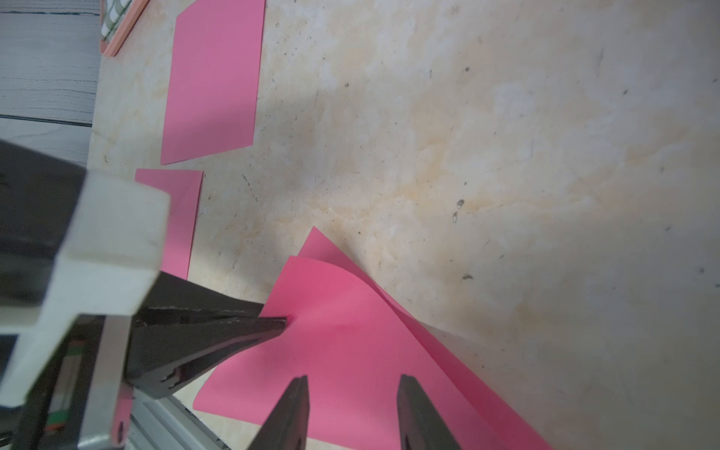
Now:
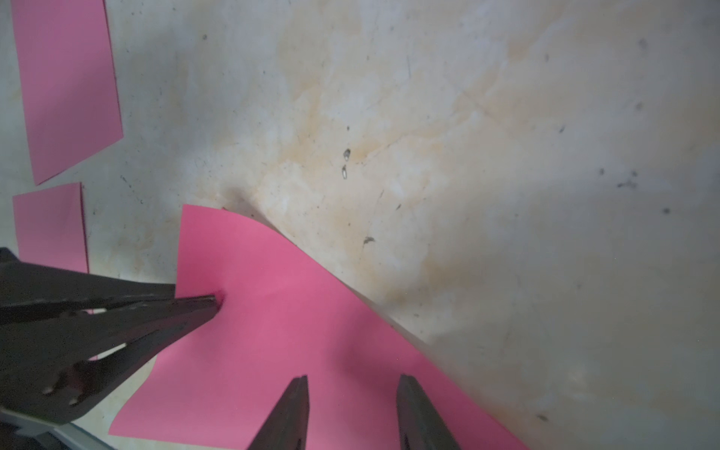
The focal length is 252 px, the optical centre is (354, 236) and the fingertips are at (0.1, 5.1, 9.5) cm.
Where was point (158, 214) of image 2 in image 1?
[269, 212]
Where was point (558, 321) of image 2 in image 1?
[640, 385]
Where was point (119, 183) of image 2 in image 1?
[239, 179]
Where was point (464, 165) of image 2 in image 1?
[570, 237]
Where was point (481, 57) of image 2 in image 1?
[600, 155]
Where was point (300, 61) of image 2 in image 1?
[431, 122]
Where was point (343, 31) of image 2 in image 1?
[476, 107]
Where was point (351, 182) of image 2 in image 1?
[459, 227]
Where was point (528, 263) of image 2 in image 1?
[618, 329]
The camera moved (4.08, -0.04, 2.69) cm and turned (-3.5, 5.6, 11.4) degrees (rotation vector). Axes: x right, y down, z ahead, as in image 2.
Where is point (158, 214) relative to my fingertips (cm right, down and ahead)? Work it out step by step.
Same point in image 1: (269, 212)
Lens distortion: small
Without the rotation = (269, 212) rotated by (3.5, -5.6, -11.4) degrees = (235, 216)
Parallax in x = 235 - 158 = 77 px
Pixels from centre = 235 - 354 = -119 px
Depth = (focal length * move right - pixels from centre * move ahead) / parallax = (252 * 4.08 - (-119) * 2.69) / 77 = (1028.16 - (-320.11)) / 77 = 1348.27 / 77 = 17.5 cm
Right of the camera ≈ -13.7 cm
Down from the camera ≈ -1.4 cm
Offset = (right, down, depth) - fingertips = (-13.7, -1.4, 17.5) - (0.1, 5.1, 9.5) = (-13.8, -6.5, 8.0) cm
Would the fingertips close on that exact spot? no
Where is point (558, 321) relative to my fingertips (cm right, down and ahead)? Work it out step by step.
Same point in image 1: (640, 385)
Lens distortion: small
Without the rotation = (640, 385) rotated by (3.5, -5.6, -11.4) degrees = (602, 303)
Parallax in x = 602 - 558 = 44 px
Pixels from centre = 602 - 354 = 248 px
Depth = (focal length * move right - pixels from centre * move ahead) / parallax = (252 * 4.08 - 248 * 2.69) / 44 = (1028.16 - 667.12) / 44 = 361.04 / 44 = 8.2 cm
Right of the camera ≈ 6.7 cm
Down from the camera ≈ 2.6 cm
Offset = (right, down, depth) - fingertips = (6.7, 2.6, 8.2) - (0.1, 5.1, 9.5) = (6.6, -2.5, -1.3) cm
Would the fingertips close on that exact spot? no
